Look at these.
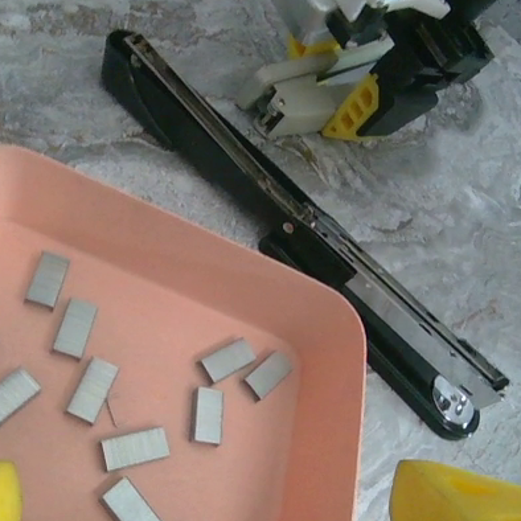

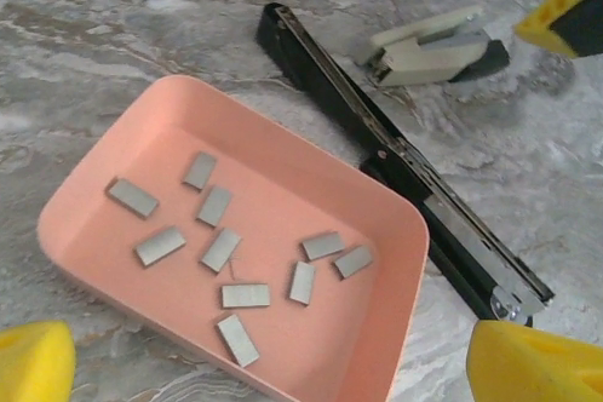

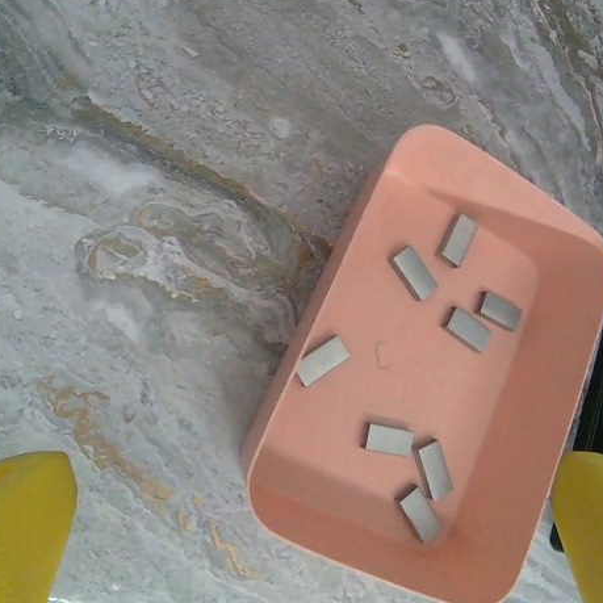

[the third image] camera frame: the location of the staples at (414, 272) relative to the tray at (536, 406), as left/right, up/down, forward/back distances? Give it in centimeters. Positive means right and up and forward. [-5.9, 6.5, 0.5]
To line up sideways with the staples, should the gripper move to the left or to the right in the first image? left
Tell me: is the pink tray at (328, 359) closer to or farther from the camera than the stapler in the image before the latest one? closer
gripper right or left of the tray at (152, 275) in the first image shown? right
